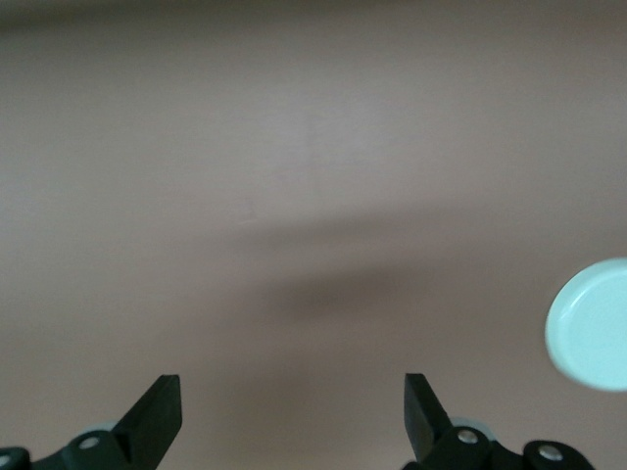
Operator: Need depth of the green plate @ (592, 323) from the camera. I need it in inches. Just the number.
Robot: 19.3
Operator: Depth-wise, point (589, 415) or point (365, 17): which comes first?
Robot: point (365, 17)
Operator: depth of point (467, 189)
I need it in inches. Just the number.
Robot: 18.7
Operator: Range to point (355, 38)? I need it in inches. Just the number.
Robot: 17.7
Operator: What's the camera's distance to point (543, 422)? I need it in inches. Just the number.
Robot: 20.7
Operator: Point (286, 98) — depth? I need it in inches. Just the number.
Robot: 18.2
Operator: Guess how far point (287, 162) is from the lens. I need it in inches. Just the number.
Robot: 18.7
